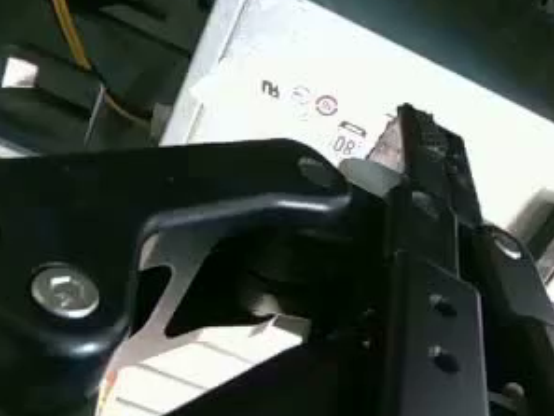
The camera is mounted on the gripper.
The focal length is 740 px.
- Compute the depth of the spot at (355, 308) in camera coordinates. [inches] Leave out the unit.
= 4.6
- I need to know which is nearer the camera, the spot at (424, 2) or the spot at (525, 385).
= spot at (525, 385)
- The spot at (498, 250) or the spot at (523, 86), farther from camera?
= spot at (523, 86)
- For my depth test, please say which of the spot at (137, 118) and the spot at (291, 357) is the farther object.
= spot at (137, 118)
- How far off is the spot at (424, 2) from the spot at (525, 385)? [inches] Leave out the unit.
= 7.5
- need distance the spot at (137, 118) to the spot at (291, 357)
[inches] Leave out the unit.
= 9.1
